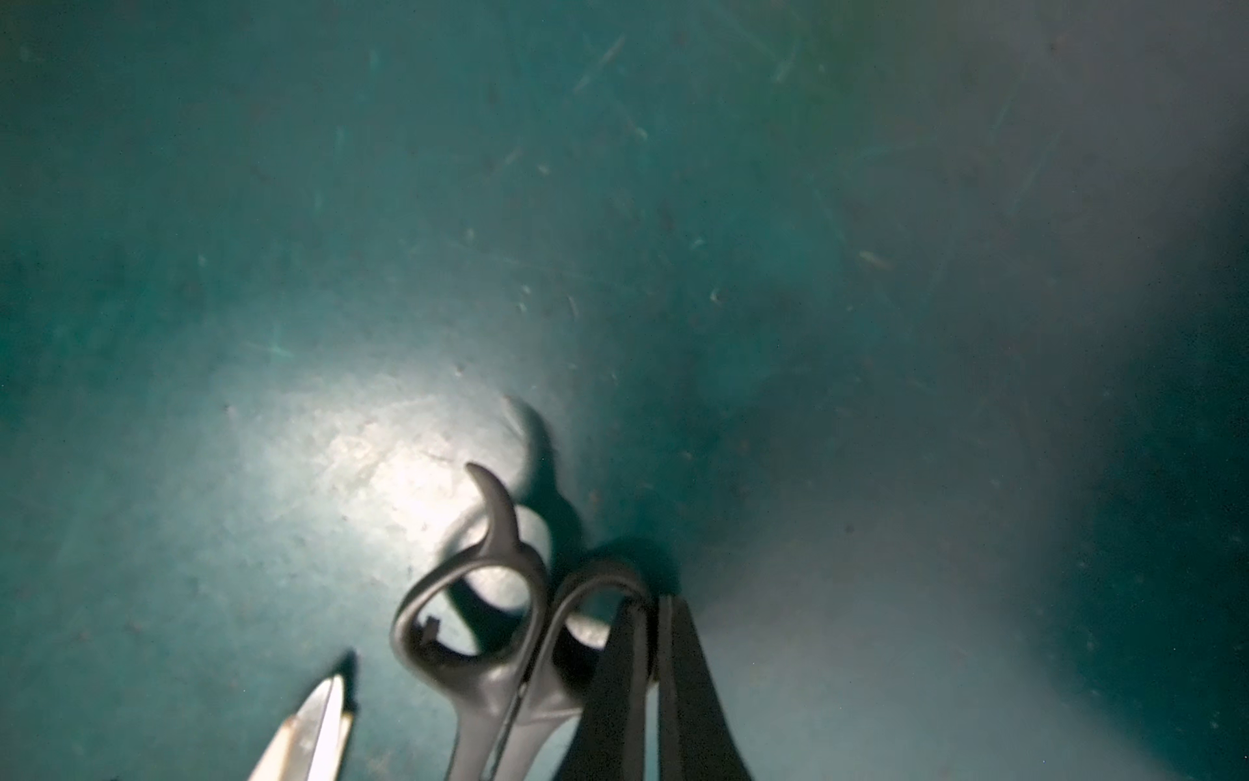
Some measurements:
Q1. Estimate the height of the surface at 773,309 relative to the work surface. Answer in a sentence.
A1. Its height is 0mm.

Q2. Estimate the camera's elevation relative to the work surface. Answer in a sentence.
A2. The camera is at 87mm.

